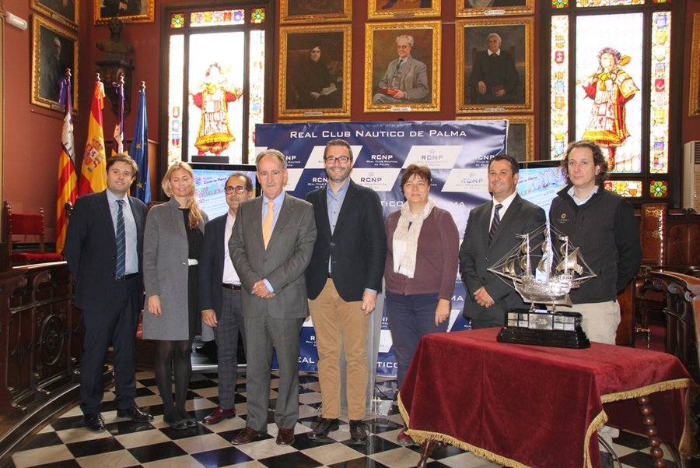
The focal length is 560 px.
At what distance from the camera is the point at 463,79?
778cm

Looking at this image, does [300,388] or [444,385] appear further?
[300,388]

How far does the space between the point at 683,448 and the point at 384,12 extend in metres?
6.99

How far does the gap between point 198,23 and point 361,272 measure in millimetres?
6757

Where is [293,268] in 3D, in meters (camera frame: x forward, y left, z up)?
(3.05, 0.31, -0.19)

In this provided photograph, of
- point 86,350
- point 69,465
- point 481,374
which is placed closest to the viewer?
point 481,374

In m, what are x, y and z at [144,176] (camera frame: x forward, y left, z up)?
(7.64, 2.79, 0.78)

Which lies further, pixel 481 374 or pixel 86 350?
pixel 86 350

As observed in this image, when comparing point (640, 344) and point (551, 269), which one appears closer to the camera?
point (551, 269)

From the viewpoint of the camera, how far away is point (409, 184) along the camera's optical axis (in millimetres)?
3379

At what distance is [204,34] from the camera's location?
8547mm

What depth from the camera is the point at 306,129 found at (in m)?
4.62

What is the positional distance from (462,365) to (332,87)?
6285 millimetres

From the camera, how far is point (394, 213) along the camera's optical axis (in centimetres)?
360

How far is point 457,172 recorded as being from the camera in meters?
4.42

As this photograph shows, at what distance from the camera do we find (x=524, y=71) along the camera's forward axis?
7.67 m

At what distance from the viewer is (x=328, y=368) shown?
3.28 meters

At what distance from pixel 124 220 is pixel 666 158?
700cm

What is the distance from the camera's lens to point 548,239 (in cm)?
248

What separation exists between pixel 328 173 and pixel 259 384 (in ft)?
4.13

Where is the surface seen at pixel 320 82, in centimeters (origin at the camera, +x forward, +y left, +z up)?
(808, 42, 217)

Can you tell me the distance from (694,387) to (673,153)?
6.19 meters

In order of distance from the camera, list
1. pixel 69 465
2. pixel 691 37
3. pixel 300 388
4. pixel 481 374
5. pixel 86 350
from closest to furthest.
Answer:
pixel 481 374 → pixel 69 465 → pixel 86 350 → pixel 300 388 → pixel 691 37
